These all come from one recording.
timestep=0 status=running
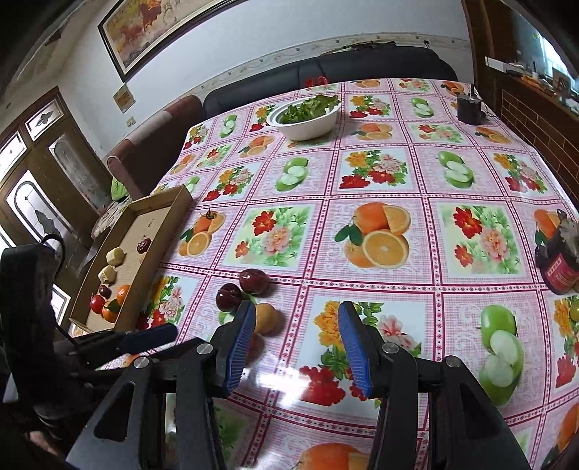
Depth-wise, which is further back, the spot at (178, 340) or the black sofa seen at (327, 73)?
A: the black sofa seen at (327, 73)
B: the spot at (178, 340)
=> A
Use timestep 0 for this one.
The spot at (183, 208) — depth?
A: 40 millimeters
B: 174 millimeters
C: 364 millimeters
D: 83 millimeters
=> C
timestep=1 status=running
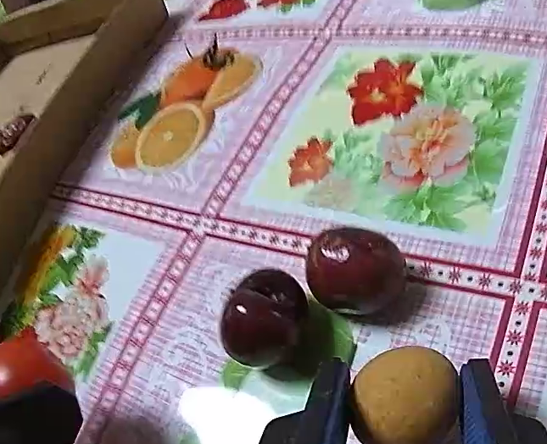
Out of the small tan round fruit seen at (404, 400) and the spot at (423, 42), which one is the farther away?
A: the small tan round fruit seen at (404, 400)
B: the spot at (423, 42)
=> B
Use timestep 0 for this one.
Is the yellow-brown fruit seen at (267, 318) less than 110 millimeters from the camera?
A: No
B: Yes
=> A
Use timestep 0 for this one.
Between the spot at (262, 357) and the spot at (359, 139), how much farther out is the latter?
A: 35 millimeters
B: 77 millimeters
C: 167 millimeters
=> C
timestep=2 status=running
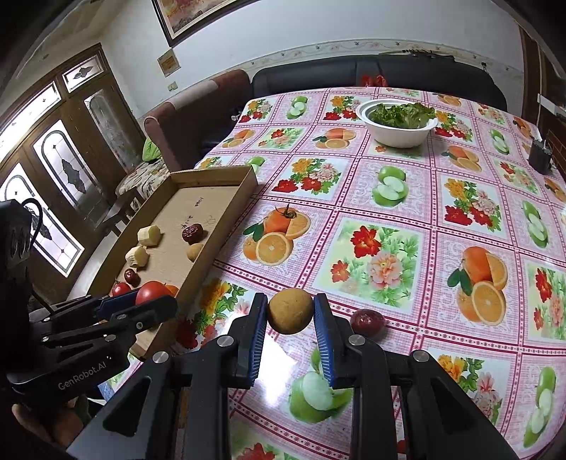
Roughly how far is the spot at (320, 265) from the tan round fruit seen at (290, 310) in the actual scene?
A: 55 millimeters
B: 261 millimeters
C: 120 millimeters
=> C
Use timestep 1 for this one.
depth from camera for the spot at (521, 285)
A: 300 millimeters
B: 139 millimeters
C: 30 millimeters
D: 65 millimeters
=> B
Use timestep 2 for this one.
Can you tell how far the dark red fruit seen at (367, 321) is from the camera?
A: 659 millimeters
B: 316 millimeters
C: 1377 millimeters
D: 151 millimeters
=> D
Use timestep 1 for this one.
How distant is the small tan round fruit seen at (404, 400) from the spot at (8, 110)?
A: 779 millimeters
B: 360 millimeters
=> B
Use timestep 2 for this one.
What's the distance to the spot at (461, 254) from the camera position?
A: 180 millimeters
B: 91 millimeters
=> A
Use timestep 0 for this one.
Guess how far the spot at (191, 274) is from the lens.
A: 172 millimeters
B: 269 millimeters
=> B
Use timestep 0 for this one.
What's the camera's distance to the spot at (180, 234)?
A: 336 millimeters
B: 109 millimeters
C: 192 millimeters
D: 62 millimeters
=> A
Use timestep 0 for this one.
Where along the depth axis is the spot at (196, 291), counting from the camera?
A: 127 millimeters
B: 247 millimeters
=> B
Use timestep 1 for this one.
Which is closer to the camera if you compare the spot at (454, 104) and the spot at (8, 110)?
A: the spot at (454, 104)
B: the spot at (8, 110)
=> A
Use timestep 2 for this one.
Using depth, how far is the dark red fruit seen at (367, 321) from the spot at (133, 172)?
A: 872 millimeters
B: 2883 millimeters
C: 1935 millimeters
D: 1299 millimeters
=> B
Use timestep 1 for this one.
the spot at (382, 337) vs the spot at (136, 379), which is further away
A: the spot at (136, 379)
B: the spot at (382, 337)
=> A
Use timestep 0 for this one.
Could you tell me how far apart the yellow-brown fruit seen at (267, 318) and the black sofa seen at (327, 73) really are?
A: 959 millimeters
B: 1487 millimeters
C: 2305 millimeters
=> B
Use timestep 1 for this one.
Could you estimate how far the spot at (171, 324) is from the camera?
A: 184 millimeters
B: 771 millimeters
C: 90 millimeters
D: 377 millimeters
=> A
